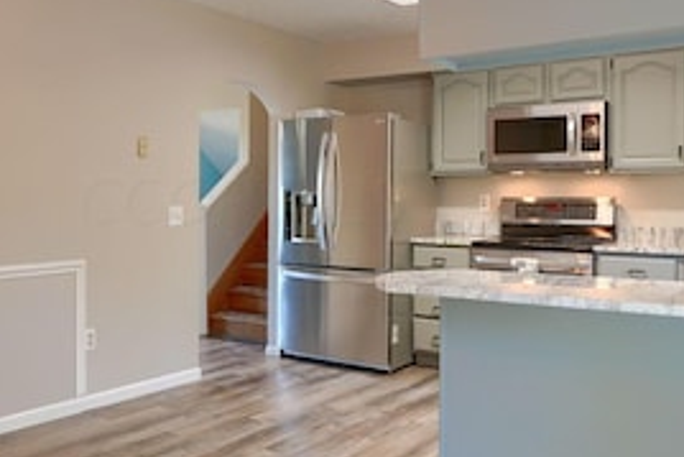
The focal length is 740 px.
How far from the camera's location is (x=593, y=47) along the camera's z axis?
8.75ft

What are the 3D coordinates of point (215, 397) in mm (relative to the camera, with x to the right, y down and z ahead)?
(-805, 1040, 4577)

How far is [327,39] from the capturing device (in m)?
6.13

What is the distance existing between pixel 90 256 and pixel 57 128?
2.51ft

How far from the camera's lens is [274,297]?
5.88 m

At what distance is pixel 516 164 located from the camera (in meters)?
5.45

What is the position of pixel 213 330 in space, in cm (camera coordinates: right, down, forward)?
(-120, 92, 668)

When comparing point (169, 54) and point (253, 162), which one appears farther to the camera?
point (253, 162)

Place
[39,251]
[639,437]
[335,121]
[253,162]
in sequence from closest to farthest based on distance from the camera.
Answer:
1. [639,437]
2. [39,251]
3. [335,121]
4. [253,162]

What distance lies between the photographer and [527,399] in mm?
2817

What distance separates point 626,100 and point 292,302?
2.72m

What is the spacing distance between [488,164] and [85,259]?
2.96 meters

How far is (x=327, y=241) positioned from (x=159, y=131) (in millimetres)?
1597

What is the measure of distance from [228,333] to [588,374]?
4.33 meters

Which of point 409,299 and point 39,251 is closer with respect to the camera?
point 39,251

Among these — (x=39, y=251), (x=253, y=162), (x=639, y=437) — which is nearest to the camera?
(x=639, y=437)

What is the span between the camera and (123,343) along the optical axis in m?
4.42

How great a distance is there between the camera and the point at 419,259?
5.63 metres

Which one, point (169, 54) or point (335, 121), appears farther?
point (335, 121)

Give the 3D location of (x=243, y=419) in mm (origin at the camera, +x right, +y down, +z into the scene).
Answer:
(-571, 1065, 4153)

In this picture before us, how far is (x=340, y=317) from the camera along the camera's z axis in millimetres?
5565

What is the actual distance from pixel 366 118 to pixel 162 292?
6.40ft

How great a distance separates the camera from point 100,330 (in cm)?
426
